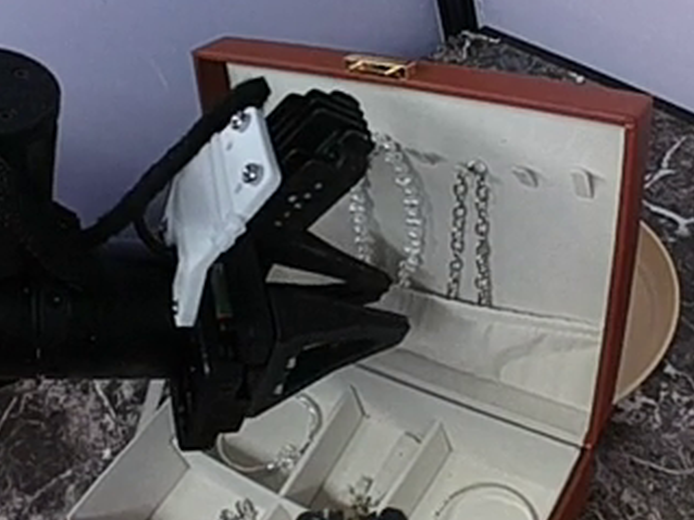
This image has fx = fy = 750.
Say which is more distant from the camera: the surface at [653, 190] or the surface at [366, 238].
The surface at [653, 190].
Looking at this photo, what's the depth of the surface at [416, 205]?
354 millimetres.
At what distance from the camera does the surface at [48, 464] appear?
485 millimetres.
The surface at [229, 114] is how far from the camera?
250 millimetres.
